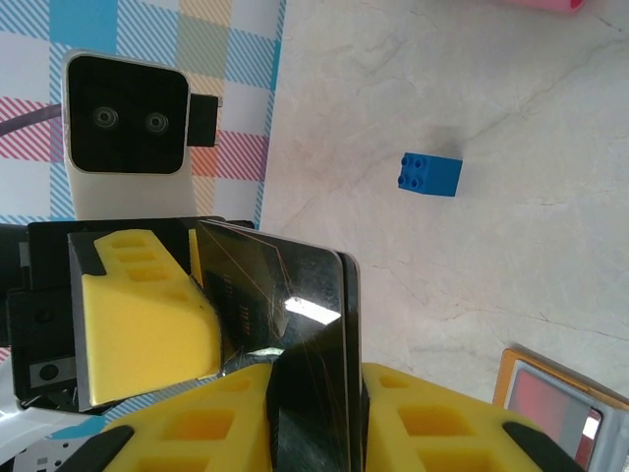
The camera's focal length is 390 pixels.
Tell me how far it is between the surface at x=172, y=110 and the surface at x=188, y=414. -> Around 122 millimeters.
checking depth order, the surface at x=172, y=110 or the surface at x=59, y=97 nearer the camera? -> The surface at x=172, y=110.
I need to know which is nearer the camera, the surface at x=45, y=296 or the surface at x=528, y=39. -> The surface at x=45, y=296.
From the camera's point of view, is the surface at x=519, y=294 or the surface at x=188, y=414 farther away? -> The surface at x=519, y=294.
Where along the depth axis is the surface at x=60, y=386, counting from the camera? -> Around 148 millimeters.
